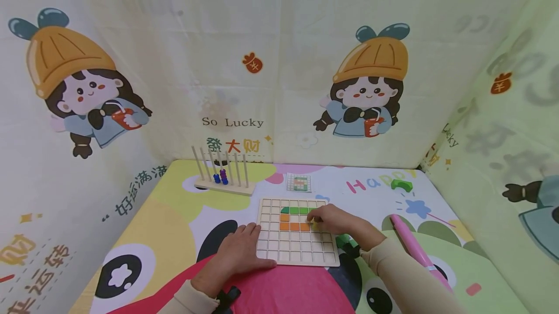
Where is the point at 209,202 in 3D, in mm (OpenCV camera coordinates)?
(-227, 166, 649)

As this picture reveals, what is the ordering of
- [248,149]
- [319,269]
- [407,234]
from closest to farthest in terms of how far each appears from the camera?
[319,269]
[407,234]
[248,149]

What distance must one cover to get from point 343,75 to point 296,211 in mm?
476

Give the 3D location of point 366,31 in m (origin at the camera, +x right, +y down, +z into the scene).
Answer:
(0.225, -0.364, 0.527)

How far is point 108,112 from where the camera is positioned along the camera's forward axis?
0.637 meters

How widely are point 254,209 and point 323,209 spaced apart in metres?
0.228

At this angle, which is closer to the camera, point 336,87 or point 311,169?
point 336,87

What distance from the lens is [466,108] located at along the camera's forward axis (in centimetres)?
64.6

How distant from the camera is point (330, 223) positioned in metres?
0.489

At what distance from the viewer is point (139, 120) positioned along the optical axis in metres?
0.697

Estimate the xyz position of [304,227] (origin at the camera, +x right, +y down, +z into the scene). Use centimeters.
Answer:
(6.9, 23.0, 58.7)

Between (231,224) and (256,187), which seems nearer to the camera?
(231,224)

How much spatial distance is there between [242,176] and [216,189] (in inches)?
4.12

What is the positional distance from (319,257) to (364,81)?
57.1 cm

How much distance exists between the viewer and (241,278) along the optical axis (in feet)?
1.582

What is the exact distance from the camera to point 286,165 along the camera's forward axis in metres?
0.811

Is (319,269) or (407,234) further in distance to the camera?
(407,234)

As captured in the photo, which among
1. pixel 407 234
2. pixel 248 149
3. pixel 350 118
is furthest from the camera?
pixel 248 149

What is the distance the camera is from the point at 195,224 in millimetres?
589

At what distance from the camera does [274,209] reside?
0.634 m

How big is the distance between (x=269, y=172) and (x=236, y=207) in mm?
200

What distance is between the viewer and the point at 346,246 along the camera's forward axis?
53.9 centimetres

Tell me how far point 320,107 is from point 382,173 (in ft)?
1.264
